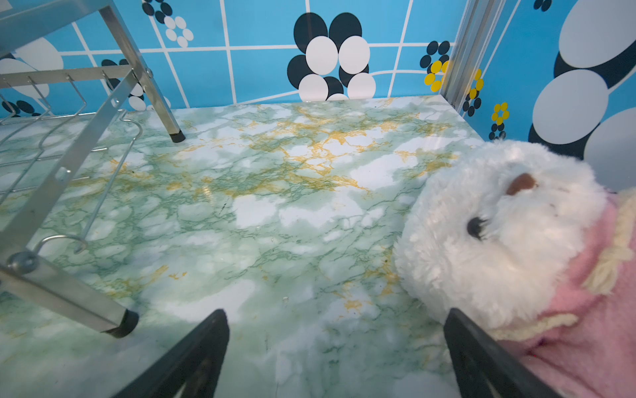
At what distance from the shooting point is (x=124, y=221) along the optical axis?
219mm

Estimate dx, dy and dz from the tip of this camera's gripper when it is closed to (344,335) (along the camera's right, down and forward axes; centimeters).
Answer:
(0.9, 4.3, 6.3)

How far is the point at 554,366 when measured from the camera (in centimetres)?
10.5

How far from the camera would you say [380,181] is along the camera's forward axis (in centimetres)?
26.4

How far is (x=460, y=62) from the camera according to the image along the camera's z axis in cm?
42.3

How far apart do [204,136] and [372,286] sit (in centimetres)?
29.4

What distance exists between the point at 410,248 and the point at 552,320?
0.077 meters

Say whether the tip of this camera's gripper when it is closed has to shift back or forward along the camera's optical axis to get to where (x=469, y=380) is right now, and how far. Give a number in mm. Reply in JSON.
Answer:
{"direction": "back", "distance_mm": 19}

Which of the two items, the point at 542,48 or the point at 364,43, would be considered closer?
the point at 542,48

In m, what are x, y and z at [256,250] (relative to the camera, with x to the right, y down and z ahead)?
(-0.067, 0.047, 0.200)

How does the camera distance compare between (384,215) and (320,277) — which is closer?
(320,277)

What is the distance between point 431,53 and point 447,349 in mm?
452

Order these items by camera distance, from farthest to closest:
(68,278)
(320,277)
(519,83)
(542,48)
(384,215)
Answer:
(519,83) → (542,48) → (384,215) → (320,277) → (68,278)

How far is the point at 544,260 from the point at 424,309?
87 millimetres

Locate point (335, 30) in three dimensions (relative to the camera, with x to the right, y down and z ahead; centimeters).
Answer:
(0.8, -25.8, 37.3)

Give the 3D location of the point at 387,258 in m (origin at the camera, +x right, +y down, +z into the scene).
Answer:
(0.051, 0.053, 0.198)

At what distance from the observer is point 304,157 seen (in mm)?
291

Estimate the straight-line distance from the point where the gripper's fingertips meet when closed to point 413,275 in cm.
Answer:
8.4

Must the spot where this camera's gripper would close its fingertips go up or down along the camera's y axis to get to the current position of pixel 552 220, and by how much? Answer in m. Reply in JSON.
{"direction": "up", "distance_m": 0.039}

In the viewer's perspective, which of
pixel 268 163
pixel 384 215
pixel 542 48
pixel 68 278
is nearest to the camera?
pixel 68 278

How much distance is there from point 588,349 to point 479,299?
0.045 metres

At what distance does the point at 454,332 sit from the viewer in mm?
83

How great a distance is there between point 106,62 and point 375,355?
1.742 ft

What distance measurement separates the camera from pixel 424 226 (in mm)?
159

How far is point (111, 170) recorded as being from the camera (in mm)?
267

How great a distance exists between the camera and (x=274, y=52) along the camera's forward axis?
37.8 cm

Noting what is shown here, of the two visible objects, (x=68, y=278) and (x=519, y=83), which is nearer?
(x=68, y=278)
